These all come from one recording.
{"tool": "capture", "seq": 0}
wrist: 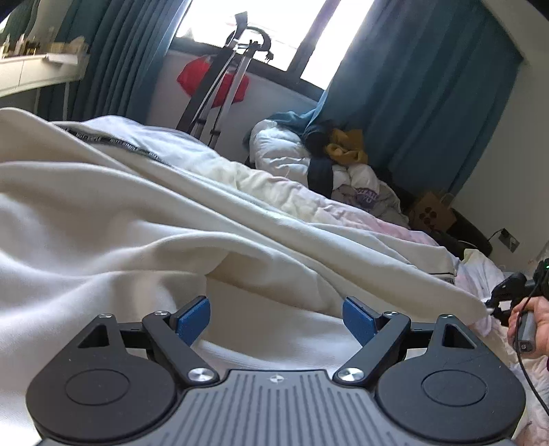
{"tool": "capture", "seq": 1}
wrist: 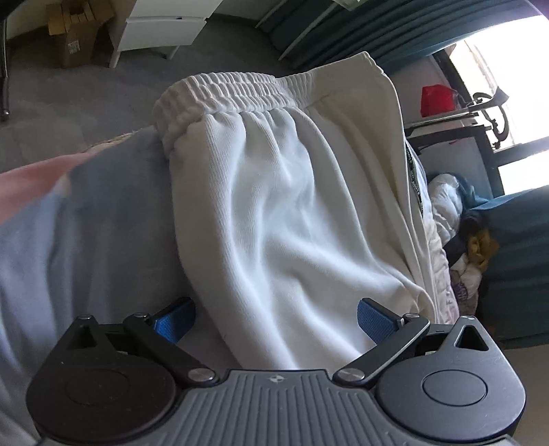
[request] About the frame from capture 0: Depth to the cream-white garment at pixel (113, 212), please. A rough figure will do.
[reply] About 19 centimeters
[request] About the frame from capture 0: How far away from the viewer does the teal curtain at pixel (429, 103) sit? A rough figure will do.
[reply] About 128 centimeters
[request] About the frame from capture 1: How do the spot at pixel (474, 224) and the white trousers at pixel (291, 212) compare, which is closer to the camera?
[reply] The white trousers at pixel (291, 212)
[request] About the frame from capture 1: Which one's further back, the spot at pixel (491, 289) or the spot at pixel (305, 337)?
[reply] The spot at pixel (491, 289)
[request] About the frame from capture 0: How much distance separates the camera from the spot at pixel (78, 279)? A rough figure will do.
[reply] About 13 centimeters
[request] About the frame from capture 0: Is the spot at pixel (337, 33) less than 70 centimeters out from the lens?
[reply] No
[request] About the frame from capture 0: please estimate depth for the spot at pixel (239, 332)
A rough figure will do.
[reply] About 19 centimeters
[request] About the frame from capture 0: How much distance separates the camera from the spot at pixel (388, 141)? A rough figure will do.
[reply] About 144 centimeters
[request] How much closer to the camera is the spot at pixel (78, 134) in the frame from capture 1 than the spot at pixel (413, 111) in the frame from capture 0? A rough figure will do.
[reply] 74 centimeters
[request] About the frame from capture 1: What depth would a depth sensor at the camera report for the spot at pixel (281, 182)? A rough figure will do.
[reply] About 18 centimeters
